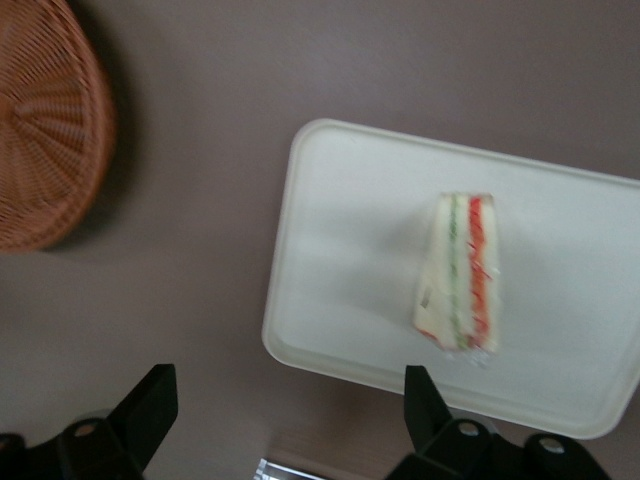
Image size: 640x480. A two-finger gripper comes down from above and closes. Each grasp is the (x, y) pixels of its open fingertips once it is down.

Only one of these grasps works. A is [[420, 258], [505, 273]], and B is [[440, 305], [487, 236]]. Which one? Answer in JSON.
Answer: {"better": "A", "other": "finger_hits_object"}

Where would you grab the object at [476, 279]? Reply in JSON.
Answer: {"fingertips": [[420, 270], [505, 282]]}

